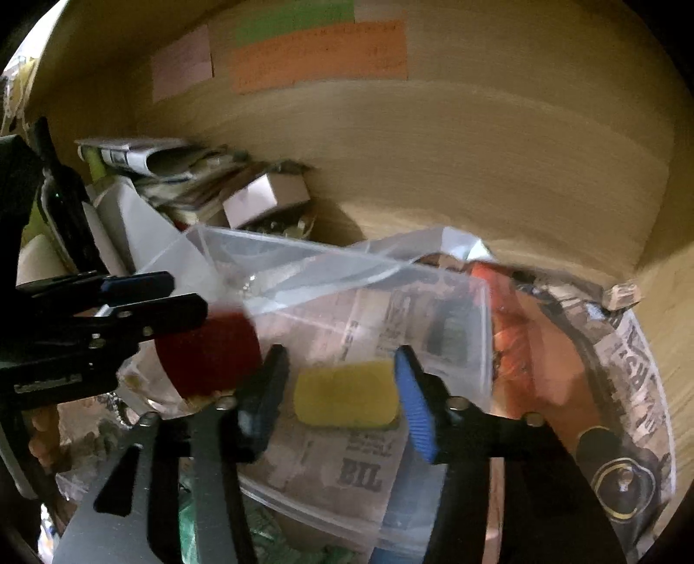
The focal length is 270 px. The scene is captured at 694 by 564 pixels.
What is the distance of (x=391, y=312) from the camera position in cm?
24.0

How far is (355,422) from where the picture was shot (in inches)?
5.68

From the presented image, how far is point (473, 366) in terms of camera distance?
0.129 metres

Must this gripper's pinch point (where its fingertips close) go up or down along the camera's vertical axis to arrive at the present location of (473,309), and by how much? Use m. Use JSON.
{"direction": "up", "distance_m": 0.022}

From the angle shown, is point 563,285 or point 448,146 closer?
point 448,146

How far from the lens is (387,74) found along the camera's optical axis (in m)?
0.189

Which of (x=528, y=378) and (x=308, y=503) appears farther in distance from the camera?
(x=528, y=378)

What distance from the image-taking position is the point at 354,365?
16.7cm

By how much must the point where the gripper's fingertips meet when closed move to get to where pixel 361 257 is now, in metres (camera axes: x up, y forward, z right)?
(0.057, 0.056, 0.013)

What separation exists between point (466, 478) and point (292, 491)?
0.428ft

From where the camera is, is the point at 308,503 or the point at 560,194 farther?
the point at 560,194

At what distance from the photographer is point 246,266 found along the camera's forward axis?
0.270 metres

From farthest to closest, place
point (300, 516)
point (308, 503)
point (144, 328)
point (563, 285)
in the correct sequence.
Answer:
point (563, 285) > point (308, 503) > point (144, 328) > point (300, 516)

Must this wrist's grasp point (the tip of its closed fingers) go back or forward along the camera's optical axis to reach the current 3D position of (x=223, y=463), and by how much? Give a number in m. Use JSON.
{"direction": "back", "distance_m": 0.078}

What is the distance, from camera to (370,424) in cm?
14.3

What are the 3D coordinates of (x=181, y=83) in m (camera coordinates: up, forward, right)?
(0.291, 0.247, -0.228)

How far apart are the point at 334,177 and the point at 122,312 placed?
25.6cm

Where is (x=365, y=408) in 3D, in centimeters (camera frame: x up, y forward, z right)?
(-7.2, 14.6, 1.5)

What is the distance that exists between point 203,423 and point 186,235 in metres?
0.203

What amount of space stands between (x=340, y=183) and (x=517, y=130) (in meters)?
0.202

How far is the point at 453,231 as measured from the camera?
26.3 cm

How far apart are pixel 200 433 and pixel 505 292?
0.300m

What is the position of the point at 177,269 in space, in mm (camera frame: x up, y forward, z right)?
(16, 213, -149)

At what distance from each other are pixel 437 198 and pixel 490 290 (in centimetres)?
11.4

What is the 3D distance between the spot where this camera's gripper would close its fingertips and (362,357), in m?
0.083

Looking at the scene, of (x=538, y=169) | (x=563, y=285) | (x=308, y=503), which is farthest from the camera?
(x=563, y=285)

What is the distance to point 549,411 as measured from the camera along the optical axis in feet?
0.483
